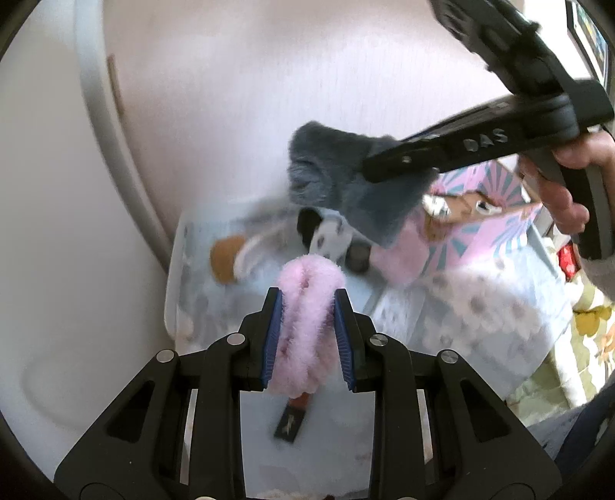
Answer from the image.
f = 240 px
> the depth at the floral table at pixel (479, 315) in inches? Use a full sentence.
The distance between the lens and the floral table at pixel (479, 315) is 11 in.
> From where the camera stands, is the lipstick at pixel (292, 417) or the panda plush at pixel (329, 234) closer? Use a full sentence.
When the lipstick at pixel (292, 417) and the panda plush at pixel (329, 234) are compared by distance to the camera, the closer is the lipstick.
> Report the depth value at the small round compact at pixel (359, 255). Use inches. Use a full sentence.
The distance between the lens and the small round compact at pixel (359, 255) is 11 in.
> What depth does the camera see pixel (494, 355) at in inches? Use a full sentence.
The depth of pixel (494, 355) is 9 in.
